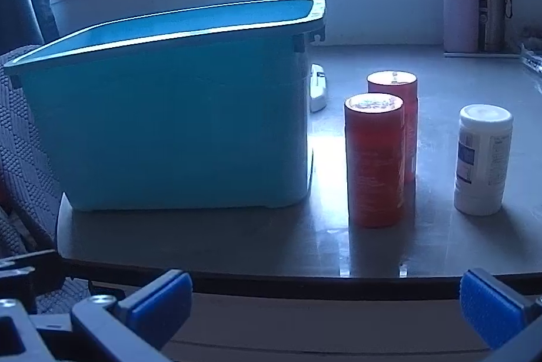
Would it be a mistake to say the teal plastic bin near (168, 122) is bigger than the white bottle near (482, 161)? no
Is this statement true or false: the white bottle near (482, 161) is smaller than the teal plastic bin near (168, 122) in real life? true
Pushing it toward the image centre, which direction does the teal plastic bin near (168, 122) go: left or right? right
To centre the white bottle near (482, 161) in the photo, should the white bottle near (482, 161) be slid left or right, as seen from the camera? left
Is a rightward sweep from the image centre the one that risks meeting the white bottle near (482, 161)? yes
